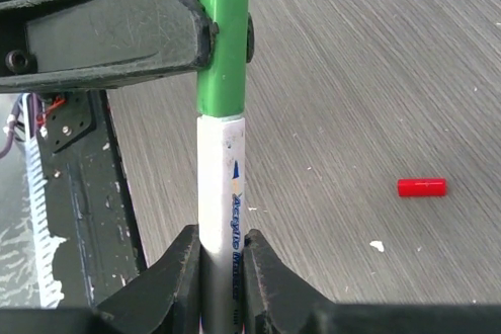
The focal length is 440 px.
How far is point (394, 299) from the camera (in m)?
0.290
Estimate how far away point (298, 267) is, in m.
0.330
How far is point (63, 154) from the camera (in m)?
0.514
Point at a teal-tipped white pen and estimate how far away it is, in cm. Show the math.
Location: (221, 80)
Opposite edges: (198, 200), (244, 200)
Size in pixels = 244 - 198 = 46 px
Actual size ≈ 1.2 cm
Distance from the camera = focal length · actual size / size in pixels = 440 · 1.2 / 46 = 11.5 cm
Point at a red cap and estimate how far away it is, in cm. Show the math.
Location: (418, 186)
Opposite edges: (398, 187), (445, 187)
Size in pixels = 445 - 398 = 47 px
Actual size ≈ 3.0 cm
Distance from the camera = focal length · actual size / size in pixels = 440 · 3.0 / 47 = 28.1 cm
